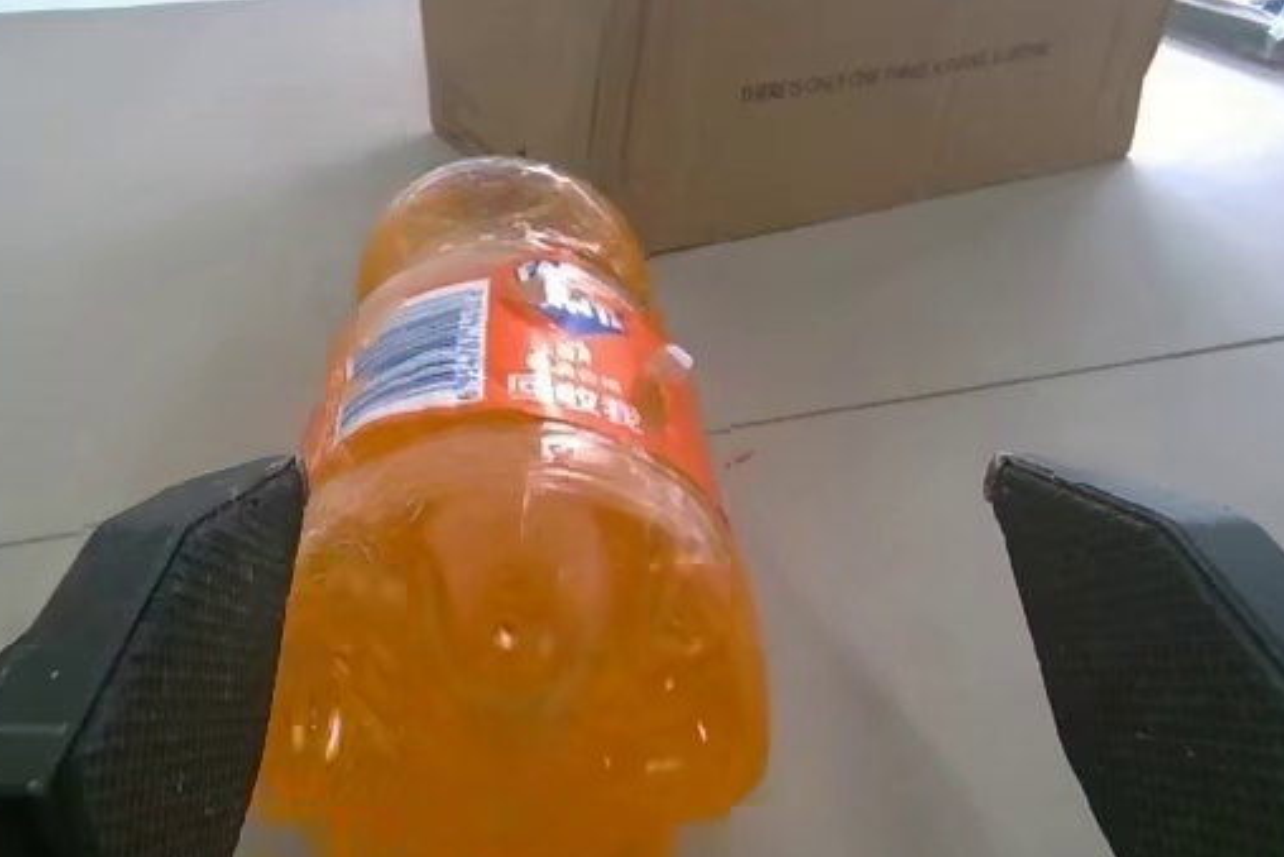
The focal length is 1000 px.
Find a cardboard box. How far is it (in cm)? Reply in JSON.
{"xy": [762, 36], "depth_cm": 26.1}
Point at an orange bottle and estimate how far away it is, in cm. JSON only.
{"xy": [521, 681], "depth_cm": 10.6}
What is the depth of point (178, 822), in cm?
6.8
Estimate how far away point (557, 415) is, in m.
0.126
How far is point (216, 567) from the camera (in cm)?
7.7
